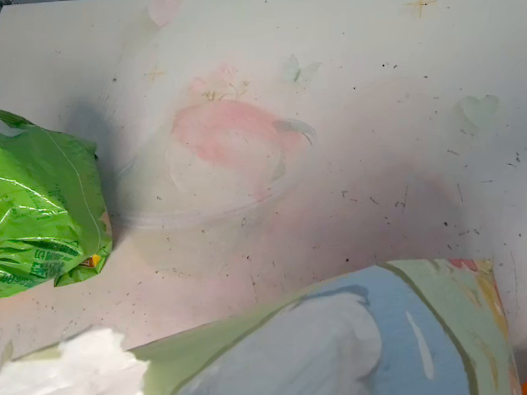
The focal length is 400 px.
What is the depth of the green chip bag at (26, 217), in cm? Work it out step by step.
Actual size ≈ 16.2 cm
Opposite edges: (8, 113), (39, 283)
Size in the image = √((39 − 8)² + (283 − 113)²) = 173 px
Distance = focal length × actual size / size in the image = 400 × 16.2 / 173 = 37.5 cm
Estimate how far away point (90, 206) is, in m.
0.42
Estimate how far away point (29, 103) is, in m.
0.57
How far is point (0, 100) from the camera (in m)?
0.59
